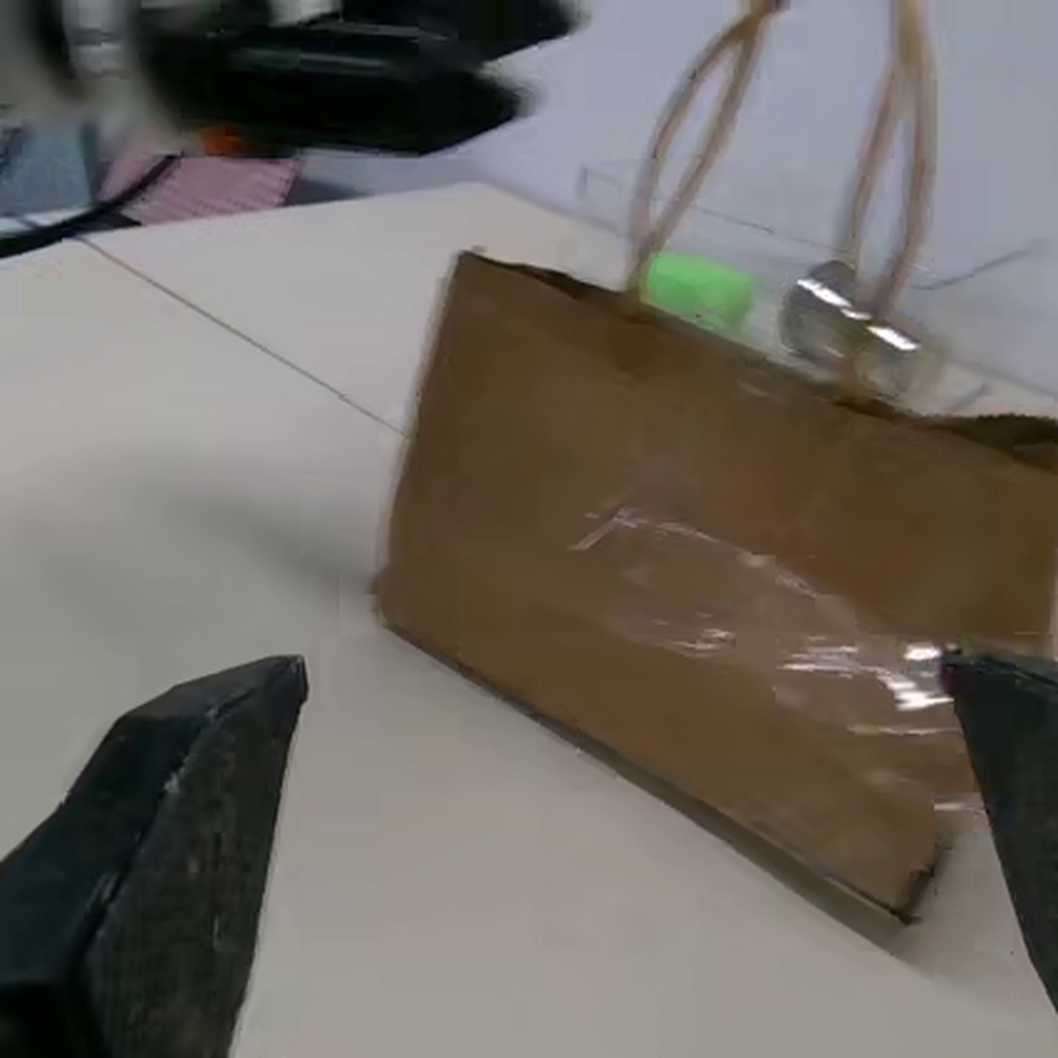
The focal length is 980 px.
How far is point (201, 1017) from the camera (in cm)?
7.3
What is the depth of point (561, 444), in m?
0.309
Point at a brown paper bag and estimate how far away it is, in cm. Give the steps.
Position in the image: (712, 558)
Edges: (655, 781), (778, 367)
Size in pixels = √((778 - 655)² + (781 - 367)²) = 432 px
True size ≈ 13.1 cm
Distance from the camera = focal length × true size / size in pixels = 980 × 13.1 / 432 = 29.7 cm
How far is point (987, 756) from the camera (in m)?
0.095
